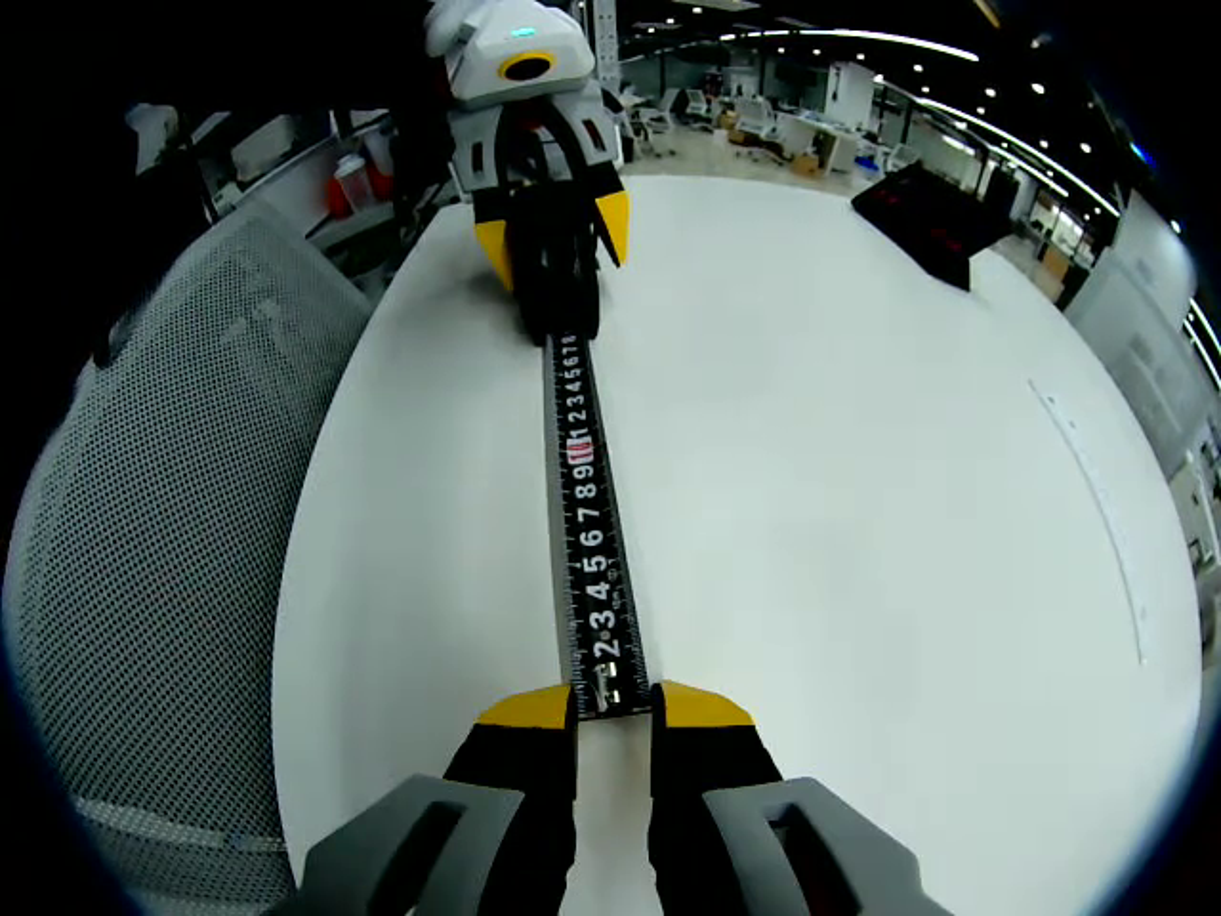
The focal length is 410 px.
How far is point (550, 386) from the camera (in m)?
0.19
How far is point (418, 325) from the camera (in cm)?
23.4
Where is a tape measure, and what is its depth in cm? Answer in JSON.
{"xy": [607, 676], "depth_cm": 11.7}
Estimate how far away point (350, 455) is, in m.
0.18
